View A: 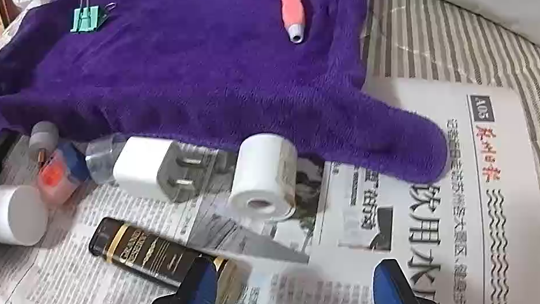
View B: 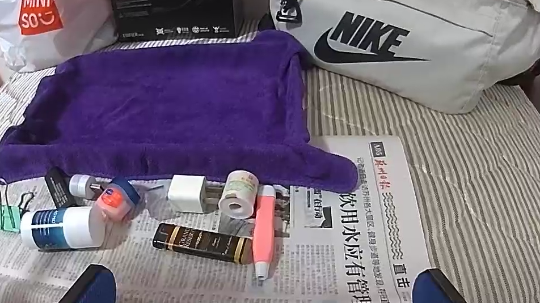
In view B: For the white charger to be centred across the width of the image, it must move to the right.
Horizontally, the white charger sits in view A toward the left.
